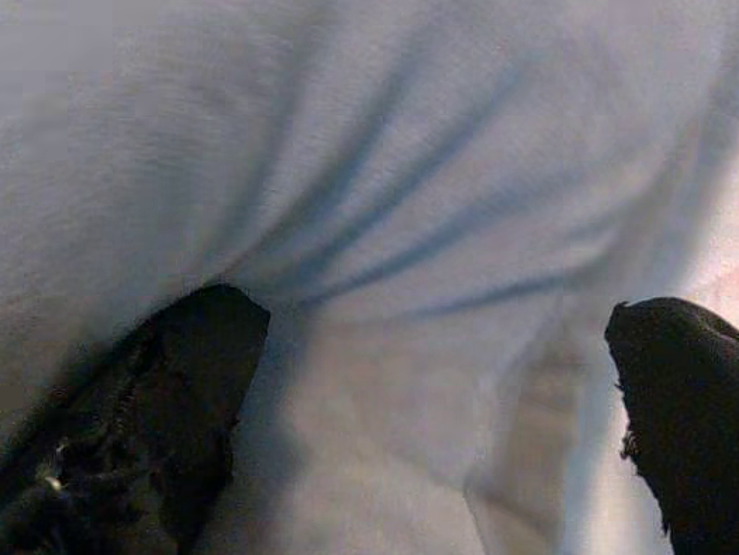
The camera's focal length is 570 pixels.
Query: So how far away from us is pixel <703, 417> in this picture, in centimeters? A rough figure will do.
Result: 8 centimeters
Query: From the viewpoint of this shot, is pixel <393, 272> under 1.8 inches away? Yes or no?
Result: No
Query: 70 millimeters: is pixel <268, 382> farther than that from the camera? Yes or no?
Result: Yes
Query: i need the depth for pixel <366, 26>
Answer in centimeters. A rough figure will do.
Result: 8 centimeters
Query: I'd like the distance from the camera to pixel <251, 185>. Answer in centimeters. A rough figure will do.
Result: 8 centimeters
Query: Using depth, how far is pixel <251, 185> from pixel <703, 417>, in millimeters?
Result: 69 millimeters
